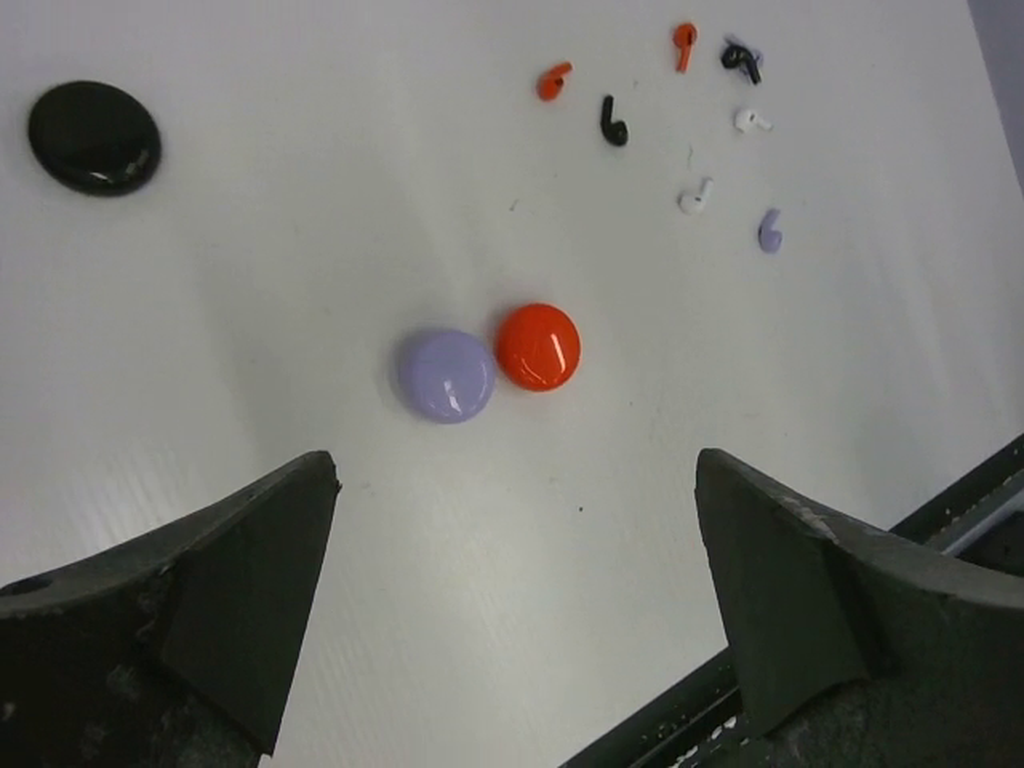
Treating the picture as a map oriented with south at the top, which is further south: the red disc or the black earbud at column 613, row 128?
the black earbud
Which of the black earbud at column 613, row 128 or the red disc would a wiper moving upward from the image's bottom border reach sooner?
the red disc
